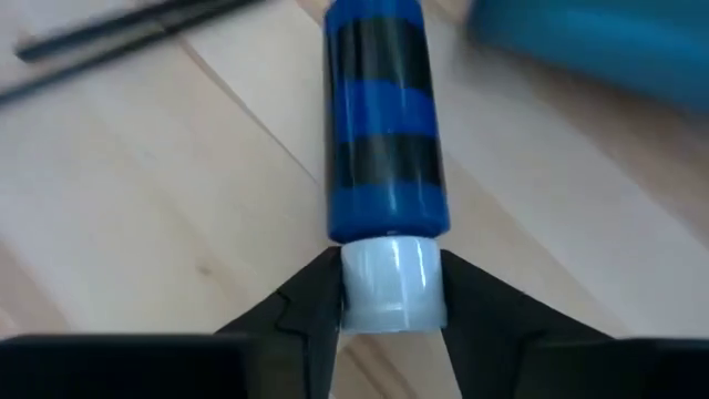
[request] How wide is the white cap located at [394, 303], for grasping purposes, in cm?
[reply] About 2.5 cm
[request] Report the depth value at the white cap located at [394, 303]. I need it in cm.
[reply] About 8.7 cm
